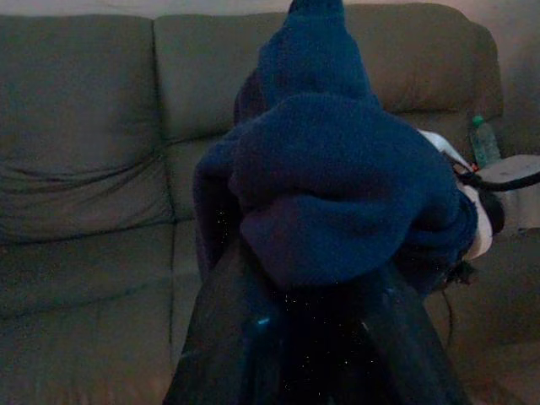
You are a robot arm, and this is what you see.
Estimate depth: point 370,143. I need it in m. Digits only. 0.061
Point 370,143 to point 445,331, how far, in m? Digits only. 0.766
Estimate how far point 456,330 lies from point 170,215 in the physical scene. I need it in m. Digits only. 0.739
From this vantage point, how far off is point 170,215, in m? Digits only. 0.950
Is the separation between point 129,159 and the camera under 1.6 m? yes
